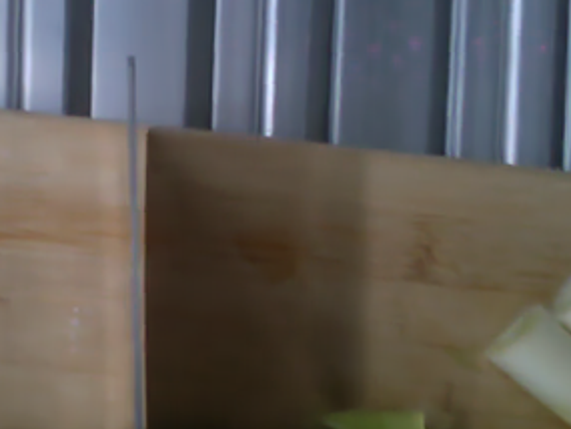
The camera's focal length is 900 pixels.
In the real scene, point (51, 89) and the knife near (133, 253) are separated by 6 cm, point to point.
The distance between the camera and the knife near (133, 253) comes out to 26 cm.
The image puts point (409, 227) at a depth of 28 cm.
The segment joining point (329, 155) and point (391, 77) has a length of 4 cm.
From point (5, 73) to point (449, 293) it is 15 cm.
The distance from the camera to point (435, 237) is 28 cm.
